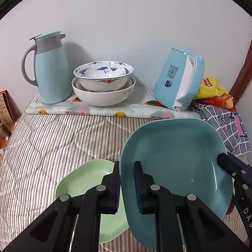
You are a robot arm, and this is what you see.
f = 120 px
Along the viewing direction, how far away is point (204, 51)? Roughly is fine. Approx. 0.35 meters
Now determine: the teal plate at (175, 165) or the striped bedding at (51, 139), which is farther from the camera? The striped bedding
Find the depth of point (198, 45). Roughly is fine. Approx. 0.33 meters
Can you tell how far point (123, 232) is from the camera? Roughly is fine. Approx. 0.16 meters
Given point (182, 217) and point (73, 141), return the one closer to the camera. Point (182, 217)
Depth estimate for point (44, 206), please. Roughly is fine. Approx. 0.16 meters
